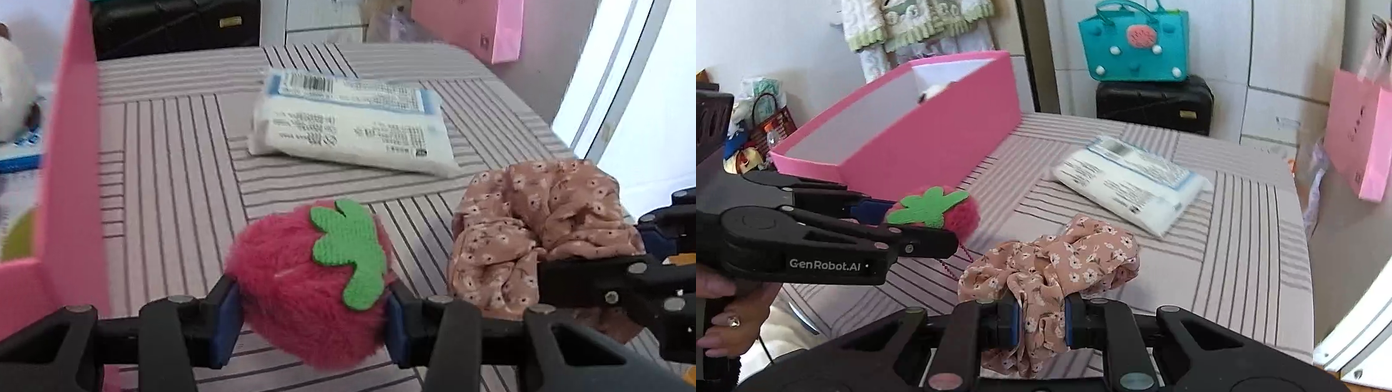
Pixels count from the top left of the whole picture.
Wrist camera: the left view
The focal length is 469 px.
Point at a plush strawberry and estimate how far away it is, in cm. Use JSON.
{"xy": [303, 285], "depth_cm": 11.7}
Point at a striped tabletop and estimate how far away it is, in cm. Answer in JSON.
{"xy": [178, 173], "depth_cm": 28.0}
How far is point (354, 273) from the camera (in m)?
0.119
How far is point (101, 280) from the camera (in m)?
0.196
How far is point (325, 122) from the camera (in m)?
0.300
